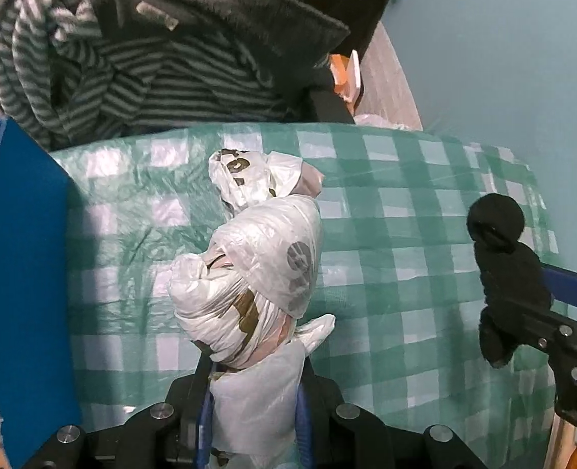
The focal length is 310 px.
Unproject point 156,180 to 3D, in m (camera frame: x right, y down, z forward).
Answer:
(-0.117, -0.051, 0.261)

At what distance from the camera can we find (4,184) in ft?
0.47

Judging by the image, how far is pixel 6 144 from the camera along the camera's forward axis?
0.14 metres

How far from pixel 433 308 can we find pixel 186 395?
0.25 metres

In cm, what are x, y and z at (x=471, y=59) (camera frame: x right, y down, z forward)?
(37.4, -35.9, 47.7)

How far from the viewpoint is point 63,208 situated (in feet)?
0.77

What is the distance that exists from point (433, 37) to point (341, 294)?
69.7 centimetres

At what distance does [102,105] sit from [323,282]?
1.381 ft

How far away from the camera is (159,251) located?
243mm

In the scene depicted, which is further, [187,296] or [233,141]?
[233,141]

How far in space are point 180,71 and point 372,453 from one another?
507 mm

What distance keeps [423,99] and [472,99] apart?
19.8 cm

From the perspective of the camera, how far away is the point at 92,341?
0.694 ft

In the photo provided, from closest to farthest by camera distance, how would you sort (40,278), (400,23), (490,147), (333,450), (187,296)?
(333,450), (187,296), (40,278), (490,147), (400,23)

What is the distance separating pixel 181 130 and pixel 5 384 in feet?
0.85

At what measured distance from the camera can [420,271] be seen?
0.897ft

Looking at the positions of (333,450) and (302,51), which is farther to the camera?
(302,51)

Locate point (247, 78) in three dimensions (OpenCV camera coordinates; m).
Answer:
(-0.054, -0.234, 0.421)

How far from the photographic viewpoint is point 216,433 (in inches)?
3.19

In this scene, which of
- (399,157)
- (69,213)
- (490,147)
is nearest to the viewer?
(69,213)

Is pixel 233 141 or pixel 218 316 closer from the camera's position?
pixel 218 316

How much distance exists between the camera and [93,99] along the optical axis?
1.234ft

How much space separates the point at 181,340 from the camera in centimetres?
22.5
